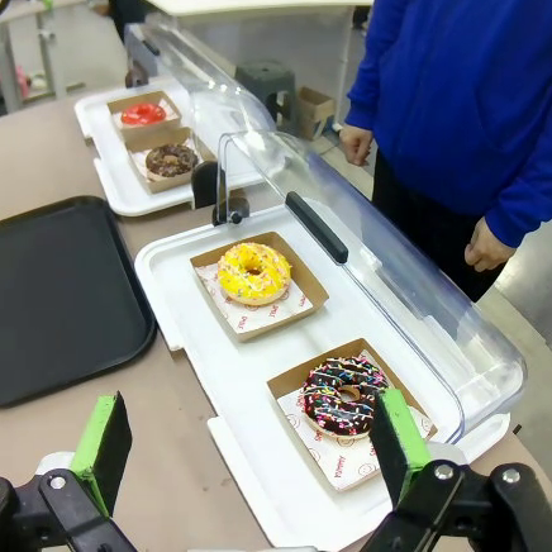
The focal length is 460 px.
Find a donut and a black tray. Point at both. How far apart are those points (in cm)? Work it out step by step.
Donut: at (255, 272), depth ≈ 59.0 cm
Black tray: at (55, 312), depth ≈ 55.7 cm
Gap in the image plane ≈ 27.1 cm
Depth gap = 59.0 - 55.7 = 3.3 cm
Distance = √(gap in the image plane² + depth gap²) = √(27.1² + 3.3²) = 27.3 cm
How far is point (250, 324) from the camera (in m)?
0.555
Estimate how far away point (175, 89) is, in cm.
101.7
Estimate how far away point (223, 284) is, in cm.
57.2
